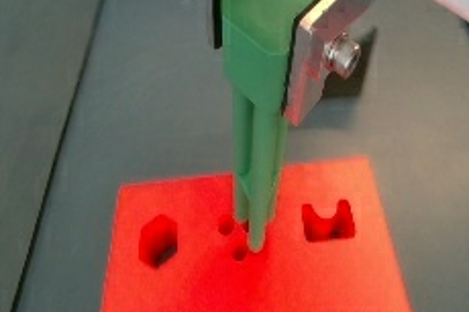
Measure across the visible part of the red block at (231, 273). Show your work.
Real size ~ 22.7 cm
Edges: (107, 273), (400, 273)
Size in the image = 400 - 107 = 293 px
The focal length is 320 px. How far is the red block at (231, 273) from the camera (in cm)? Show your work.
Distance = focal length * real size / size in the image = 320 * 22.7 / 293 = 24.8 cm
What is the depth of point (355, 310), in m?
0.228
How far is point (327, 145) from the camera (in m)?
0.355
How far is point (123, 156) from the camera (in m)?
0.366
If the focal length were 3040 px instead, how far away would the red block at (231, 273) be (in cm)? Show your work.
Distance = focal length * real size / size in the image = 3040 * 22.7 / 293 = 235.5 cm
